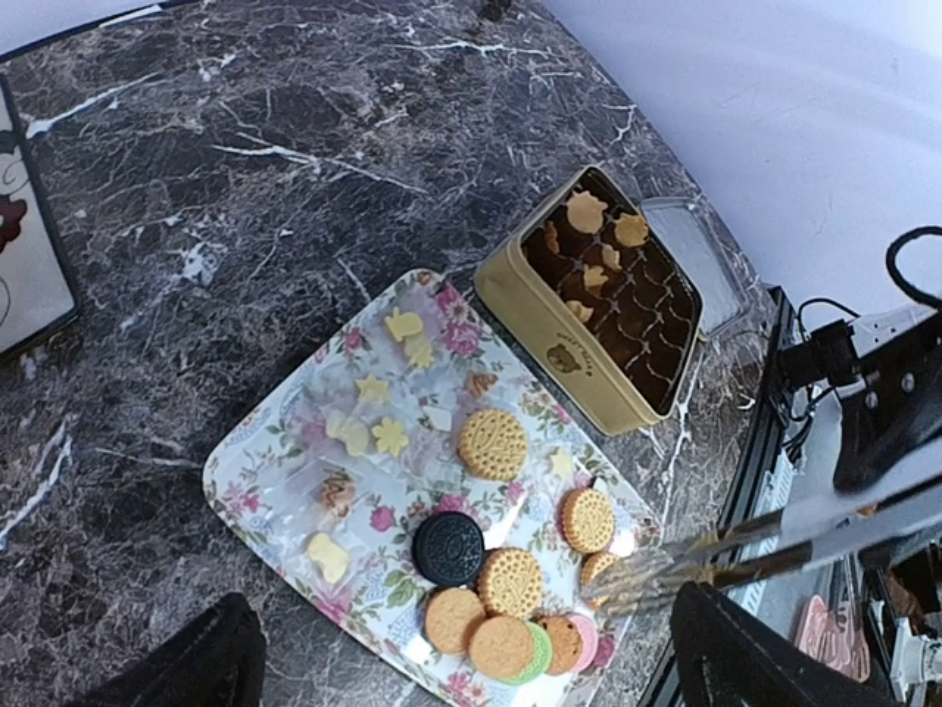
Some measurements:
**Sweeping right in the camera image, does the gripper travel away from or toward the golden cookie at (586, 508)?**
Toward

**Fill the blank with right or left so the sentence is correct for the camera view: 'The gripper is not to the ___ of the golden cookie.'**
Right

